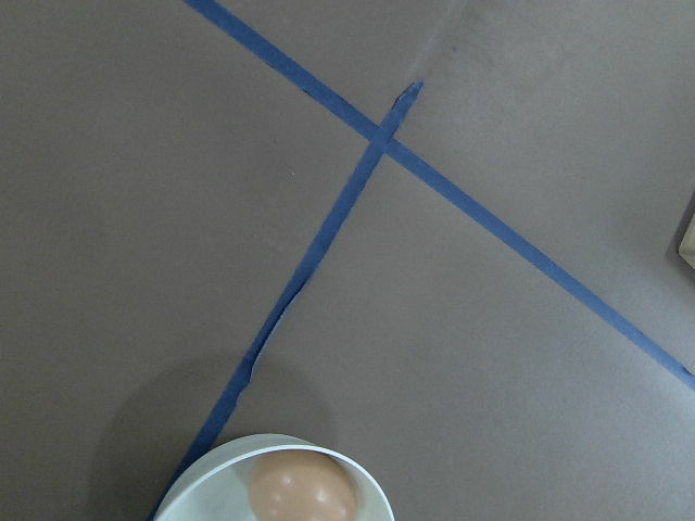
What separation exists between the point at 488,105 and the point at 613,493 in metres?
0.284

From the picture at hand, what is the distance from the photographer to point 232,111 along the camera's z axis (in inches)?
9.72

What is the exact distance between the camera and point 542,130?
0.316m

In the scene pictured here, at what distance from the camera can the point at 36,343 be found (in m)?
0.222

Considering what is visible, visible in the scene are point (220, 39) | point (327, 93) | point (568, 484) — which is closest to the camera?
point (220, 39)

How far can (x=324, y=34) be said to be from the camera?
26.1 centimetres

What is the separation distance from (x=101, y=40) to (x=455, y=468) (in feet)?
0.972

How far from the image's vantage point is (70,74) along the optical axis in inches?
8.69

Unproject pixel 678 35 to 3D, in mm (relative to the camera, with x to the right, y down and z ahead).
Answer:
(235, -163, 357)

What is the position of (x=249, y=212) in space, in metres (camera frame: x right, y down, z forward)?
(-0.049, -0.026, 0.253)

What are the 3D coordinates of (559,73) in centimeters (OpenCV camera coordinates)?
(13.4, -12.0, 31.9)

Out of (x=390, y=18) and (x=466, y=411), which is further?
(x=466, y=411)

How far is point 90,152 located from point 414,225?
6.57 inches

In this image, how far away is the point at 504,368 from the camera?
0.316 meters

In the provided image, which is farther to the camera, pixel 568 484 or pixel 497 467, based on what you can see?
pixel 568 484

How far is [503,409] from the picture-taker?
0.318 metres

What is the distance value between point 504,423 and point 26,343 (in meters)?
0.267

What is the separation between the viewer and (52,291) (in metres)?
0.223

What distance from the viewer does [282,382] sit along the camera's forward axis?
0.866ft

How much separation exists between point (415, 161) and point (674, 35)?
0.231 metres

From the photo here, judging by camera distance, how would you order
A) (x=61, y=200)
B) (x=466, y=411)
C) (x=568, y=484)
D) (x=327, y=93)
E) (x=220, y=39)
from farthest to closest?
(x=568, y=484)
(x=466, y=411)
(x=327, y=93)
(x=220, y=39)
(x=61, y=200)

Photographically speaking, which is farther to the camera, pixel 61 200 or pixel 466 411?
pixel 466 411

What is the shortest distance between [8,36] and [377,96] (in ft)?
0.562
